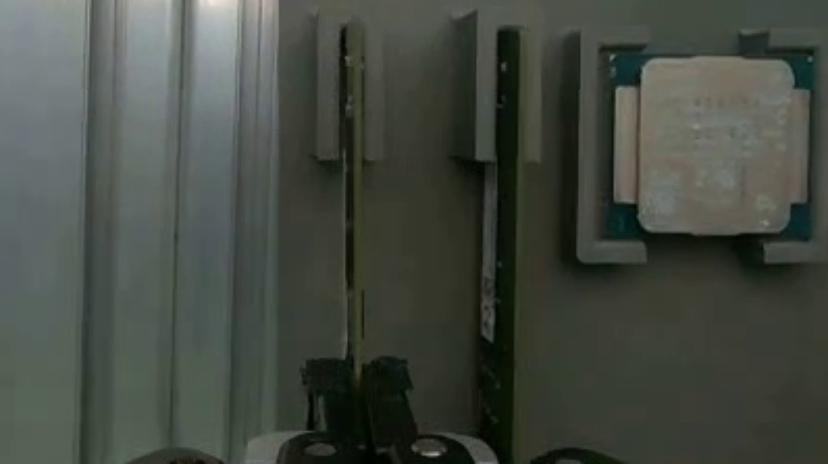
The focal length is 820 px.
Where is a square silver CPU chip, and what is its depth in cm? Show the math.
Pixel: (714, 113)
Opposite edges: (715, 57), (715, 234)
Size in the image = 234 - 57 = 177 px
Physical size ≈ 4.3 cm
Depth = focal length · physical size / size in the image = 820 · 4.3 / 177 = 19.9 cm
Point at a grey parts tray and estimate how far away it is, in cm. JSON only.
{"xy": [700, 361], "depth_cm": 21.2}
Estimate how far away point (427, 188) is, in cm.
20.9
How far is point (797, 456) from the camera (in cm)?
21.4
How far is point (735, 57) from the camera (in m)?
0.198
